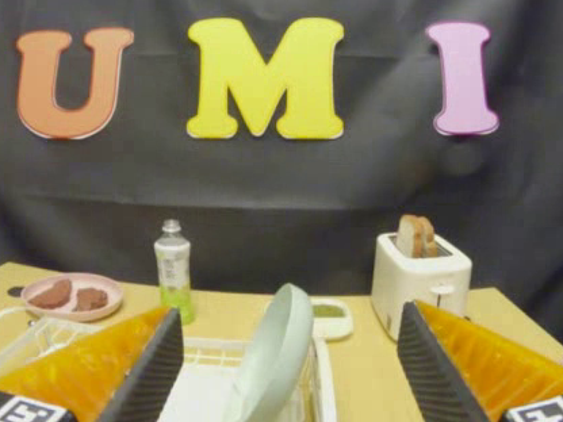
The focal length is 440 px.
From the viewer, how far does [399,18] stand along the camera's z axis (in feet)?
2.911

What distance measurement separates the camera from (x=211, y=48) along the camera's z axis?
914mm

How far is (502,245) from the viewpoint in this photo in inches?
38.83

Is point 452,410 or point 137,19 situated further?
point 137,19

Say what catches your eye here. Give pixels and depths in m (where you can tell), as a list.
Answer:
- pale green plate (269, 376)
- pink plate (72, 298): 0.770 m
- small white dish (333, 314): 0.788 m
- clear bottle (175, 269)
- white dish rack (325, 413): 0.355 m
- white toaster (421, 277): 0.639 m

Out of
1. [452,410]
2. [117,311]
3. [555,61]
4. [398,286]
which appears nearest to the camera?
[452,410]

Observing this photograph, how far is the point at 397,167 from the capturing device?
0.948 metres

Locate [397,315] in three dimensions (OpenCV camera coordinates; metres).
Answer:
(0.185, 0.202, 0.680)

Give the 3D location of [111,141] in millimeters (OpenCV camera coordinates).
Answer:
(-396, -173, 948)

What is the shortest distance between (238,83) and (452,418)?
0.933m

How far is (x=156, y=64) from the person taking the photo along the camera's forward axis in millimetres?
920

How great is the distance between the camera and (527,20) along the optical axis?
0.859 m

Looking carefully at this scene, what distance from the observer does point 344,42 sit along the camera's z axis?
907mm

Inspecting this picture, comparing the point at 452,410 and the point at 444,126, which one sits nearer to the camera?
the point at 452,410

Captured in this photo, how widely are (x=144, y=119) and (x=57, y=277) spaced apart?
1.480ft

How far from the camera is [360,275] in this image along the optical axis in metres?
1.004

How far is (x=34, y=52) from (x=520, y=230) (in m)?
1.321

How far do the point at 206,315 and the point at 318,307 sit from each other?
0.210 m
